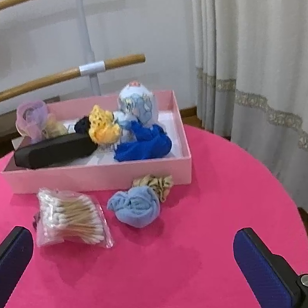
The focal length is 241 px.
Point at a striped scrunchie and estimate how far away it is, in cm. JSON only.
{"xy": [154, 183], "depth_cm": 30.7}
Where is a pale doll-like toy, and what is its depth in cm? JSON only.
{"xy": [137, 103], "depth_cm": 40.0}
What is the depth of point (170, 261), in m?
0.246
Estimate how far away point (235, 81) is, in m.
1.253
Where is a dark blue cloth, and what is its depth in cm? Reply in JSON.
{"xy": [142, 147], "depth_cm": 35.6}
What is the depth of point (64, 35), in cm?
128.5
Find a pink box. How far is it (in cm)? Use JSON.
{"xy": [95, 172], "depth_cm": 32.5}
